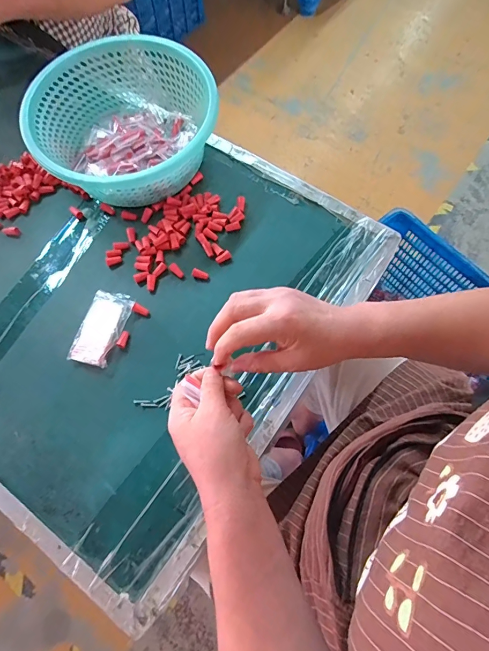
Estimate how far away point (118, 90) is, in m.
0.52
